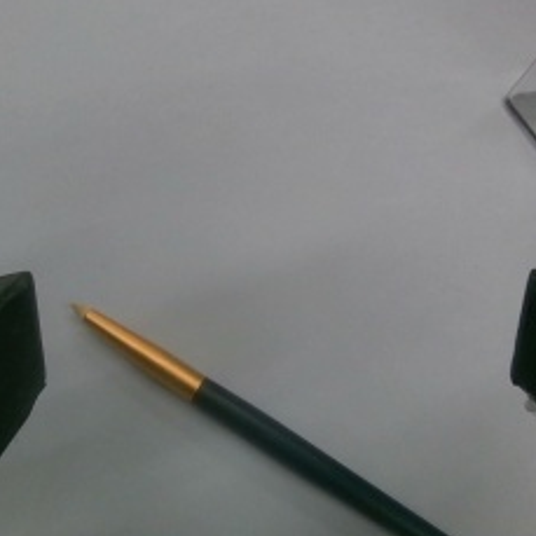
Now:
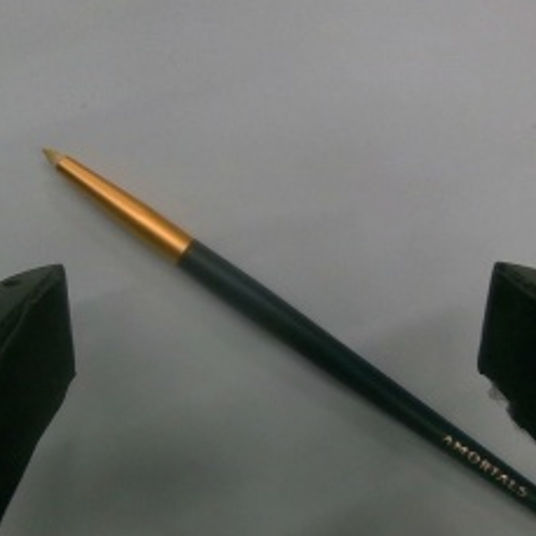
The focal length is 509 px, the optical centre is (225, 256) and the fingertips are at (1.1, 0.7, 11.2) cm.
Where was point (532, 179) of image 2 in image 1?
[485, 310]
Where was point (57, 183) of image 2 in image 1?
[84, 334]
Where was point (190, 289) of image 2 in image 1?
[205, 423]
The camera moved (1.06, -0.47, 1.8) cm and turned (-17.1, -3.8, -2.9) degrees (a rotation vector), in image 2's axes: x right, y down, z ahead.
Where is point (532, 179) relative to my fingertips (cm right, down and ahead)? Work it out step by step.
In image 1: (485, 310)
Lens distortion: small
With the camera's turn undone = (485, 310) rotated by (17.1, 3.8, 2.9) degrees = (533, 171)
Shift in y = 171 − 179 = -8 px, too small to triangulate
Estimated depth ≈ 13.7 cm
Right of the camera = (x − centre x) × depth / focal length = (532 − 225) × 13.7 / 509 = 8.3 cm
Down from the camera = (y − centre y) × depth / focal length = (179 − 256) × 13.7 / 509 = -2.1 cm
Offset = (right, down, depth) − fingertips = (8.3, -2.1, 13.7) − (1.1, 0.7, 11.2) = (7.2, -2.8, 2.5) cm
Between the fingers? no
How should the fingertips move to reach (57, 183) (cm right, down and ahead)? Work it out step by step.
In image 1: (84, 334)
Lens distortion: small
With the camera's turn undone = (84, 334) rotated by (17.1, 3.8, 2.9) degrees = (120, 175)
Shift in x = 120 − 57 = 63 px
Pixels from centre = 120 − 225 = -105 px
Depth = (focal length × move right − pixels from centre × move ahead) / shift = (509 × 1.06 − (-105) × 1.8) / 63 = (539.54 − (-189)) / 63 = 728.54 / 63 = 11.6 cm
Right of the camera = (x − centre x) × depth / focal length = (57 − 225) × 11.6 / 509 = -3.8 cm
Down from the camera = (y − centre y) × depth / focal length = (183 − 256) × 11.6 / 509 = -1.7 cm
Offset = (right, down, depth) − fingertips = (-3.8, -1.7, 11.6) − (1.1, 0.7, 11.2) = (-4.9, -2.4, 0.4) cm
Between the fingers? no
